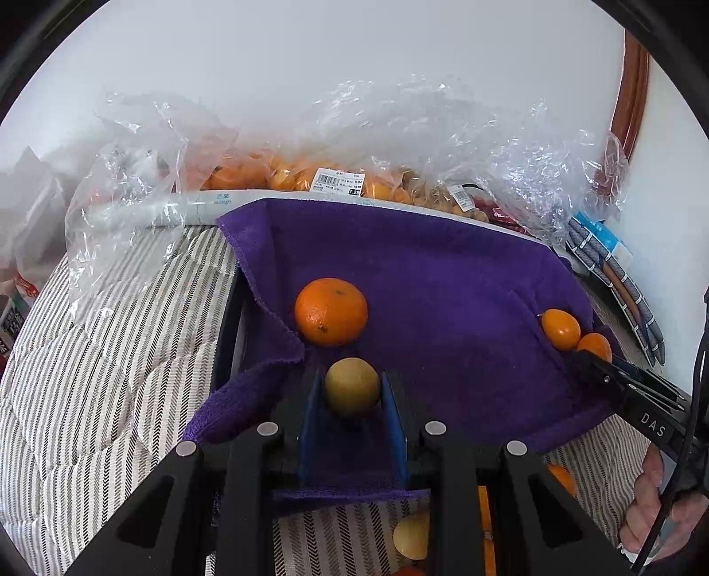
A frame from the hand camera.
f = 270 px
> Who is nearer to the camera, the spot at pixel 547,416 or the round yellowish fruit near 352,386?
the round yellowish fruit near 352,386
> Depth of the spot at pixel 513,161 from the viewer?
about 0.290 metres
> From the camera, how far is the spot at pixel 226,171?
about 0.252 metres
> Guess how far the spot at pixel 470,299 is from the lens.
about 0.212 metres
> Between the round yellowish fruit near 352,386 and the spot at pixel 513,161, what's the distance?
about 0.373 metres
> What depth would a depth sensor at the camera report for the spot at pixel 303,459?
about 0.069 metres
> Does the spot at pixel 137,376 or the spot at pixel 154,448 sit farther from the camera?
the spot at pixel 137,376
